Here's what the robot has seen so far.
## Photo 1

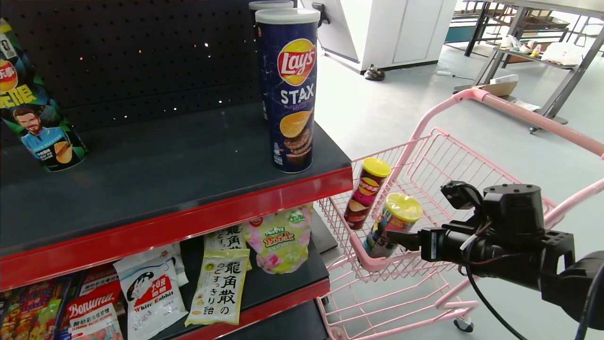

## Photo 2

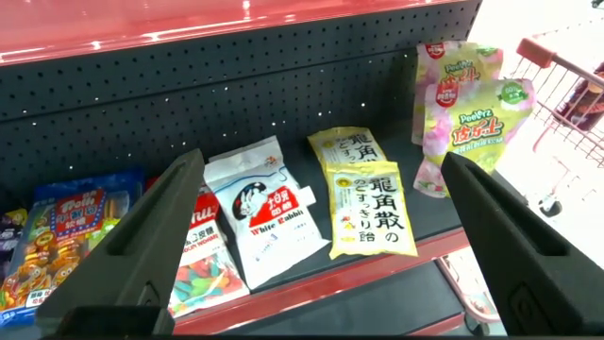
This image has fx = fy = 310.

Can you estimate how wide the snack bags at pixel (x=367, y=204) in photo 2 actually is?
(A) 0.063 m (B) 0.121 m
B
